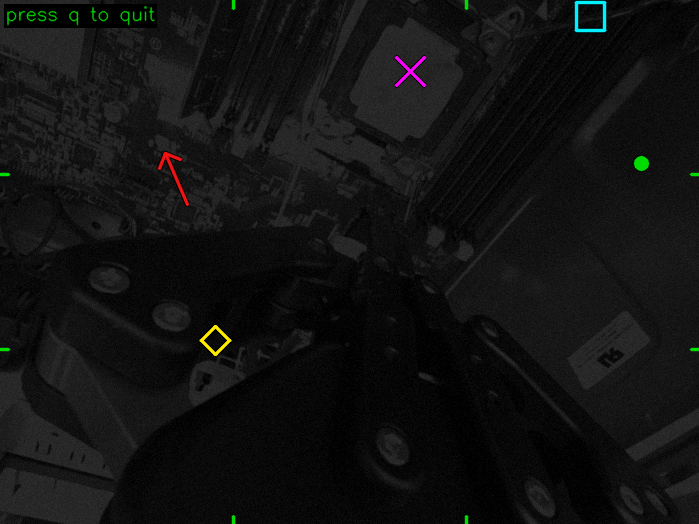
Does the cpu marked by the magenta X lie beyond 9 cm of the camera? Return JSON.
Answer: {"value": true}
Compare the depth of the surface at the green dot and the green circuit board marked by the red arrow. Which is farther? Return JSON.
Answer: {"value": "green circuit board marked by the red arrow"}
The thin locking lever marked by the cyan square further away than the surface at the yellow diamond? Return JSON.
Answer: {"value": true}
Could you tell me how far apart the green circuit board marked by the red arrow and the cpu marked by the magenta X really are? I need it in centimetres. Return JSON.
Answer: {"value_cm": 13.3}
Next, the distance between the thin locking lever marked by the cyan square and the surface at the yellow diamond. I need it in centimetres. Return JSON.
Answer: {"value_cm": 20.8}
